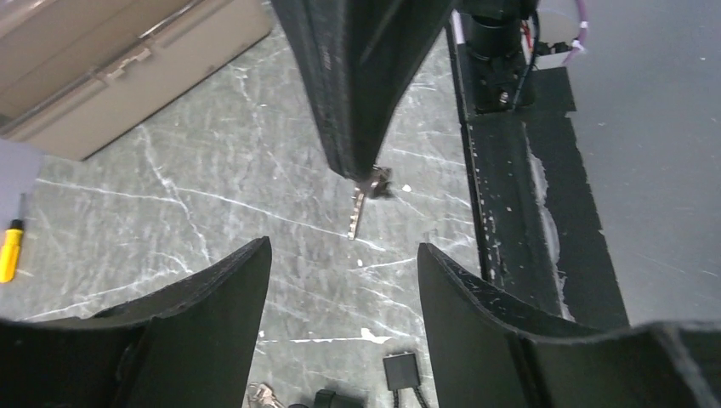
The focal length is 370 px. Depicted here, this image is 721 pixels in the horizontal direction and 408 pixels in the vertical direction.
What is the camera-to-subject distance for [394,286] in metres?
0.412

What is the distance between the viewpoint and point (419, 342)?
38.6 centimetres

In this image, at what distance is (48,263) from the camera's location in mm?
551

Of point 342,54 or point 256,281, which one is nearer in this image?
point 342,54

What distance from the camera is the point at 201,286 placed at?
0.307ft

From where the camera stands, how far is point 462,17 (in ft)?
1.567

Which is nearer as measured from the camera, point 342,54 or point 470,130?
point 342,54

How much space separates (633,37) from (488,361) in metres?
0.540

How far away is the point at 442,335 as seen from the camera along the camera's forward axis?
0.106 metres

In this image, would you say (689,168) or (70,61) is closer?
(689,168)

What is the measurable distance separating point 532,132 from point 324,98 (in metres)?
0.390

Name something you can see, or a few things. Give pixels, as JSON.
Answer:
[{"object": "small silver key", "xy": [360, 206]}]

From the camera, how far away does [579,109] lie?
42.9 centimetres

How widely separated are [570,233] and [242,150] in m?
0.436

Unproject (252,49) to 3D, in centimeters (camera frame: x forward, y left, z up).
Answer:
(60.6, 17.8, 26.0)

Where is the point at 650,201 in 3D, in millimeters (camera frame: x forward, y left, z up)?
(376, -302, 6)

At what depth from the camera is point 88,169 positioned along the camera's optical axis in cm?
60.1

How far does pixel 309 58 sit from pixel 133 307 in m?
0.079
